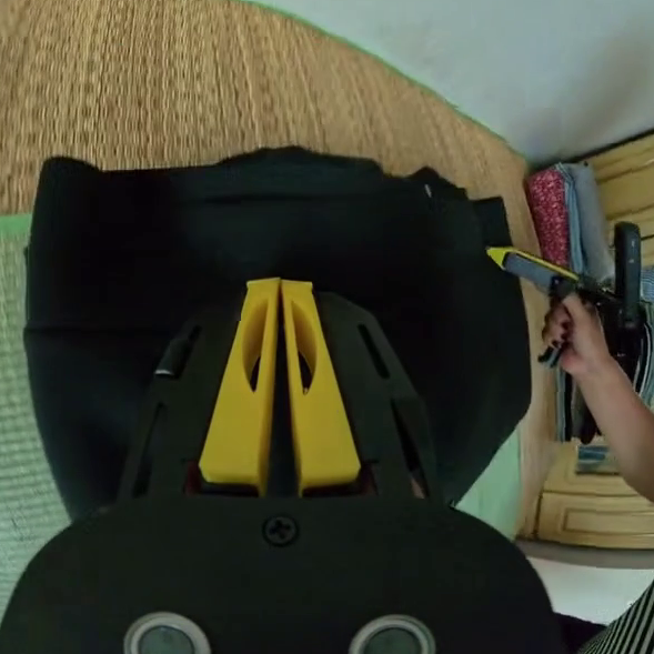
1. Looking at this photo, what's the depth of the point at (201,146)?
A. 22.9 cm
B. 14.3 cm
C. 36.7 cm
A
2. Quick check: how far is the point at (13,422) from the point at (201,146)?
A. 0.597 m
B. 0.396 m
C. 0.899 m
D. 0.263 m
D
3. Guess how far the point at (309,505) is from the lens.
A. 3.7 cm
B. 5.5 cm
B
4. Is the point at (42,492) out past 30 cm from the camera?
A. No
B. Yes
A
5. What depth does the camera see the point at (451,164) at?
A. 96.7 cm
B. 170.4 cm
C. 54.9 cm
C
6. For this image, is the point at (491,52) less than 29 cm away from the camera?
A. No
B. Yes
A
